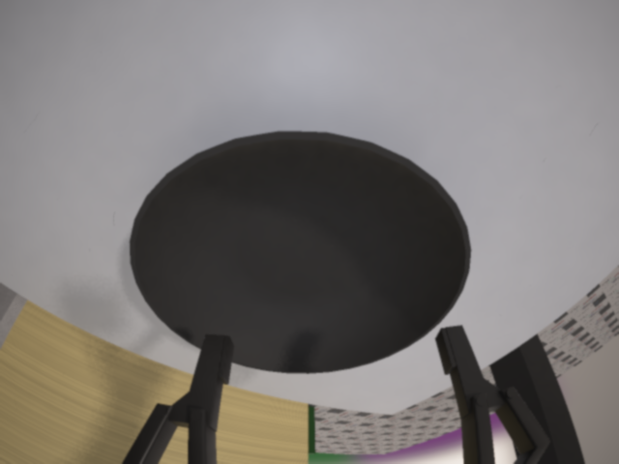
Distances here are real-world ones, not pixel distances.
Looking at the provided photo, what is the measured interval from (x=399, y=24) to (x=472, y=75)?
43mm

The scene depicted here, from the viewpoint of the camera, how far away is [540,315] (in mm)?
251

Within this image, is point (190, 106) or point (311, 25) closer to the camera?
point (311, 25)

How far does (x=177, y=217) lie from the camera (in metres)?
0.144

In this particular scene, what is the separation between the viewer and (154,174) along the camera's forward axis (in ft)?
0.492

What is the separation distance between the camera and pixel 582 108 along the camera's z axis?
4.67 inches

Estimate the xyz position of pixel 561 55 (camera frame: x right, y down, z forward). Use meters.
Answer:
(0.132, -0.093, 0.102)

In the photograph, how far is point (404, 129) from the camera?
13.6 cm

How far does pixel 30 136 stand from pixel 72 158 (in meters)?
0.038

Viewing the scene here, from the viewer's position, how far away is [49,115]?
4.75 inches

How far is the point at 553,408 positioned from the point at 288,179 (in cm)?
188.3

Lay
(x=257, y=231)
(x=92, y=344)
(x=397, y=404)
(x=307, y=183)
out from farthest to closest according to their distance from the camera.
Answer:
(x=92, y=344), (x=397, y=404), (x=257, y=231), (x=307, y=183)

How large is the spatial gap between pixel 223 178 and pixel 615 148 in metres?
0.256

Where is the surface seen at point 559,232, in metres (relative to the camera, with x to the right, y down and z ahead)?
(0.191, 0.000, 0.179)

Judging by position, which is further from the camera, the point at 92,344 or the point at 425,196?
the point at 92,344

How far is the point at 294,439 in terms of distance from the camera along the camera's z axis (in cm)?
56.4

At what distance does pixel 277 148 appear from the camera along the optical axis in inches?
4.67
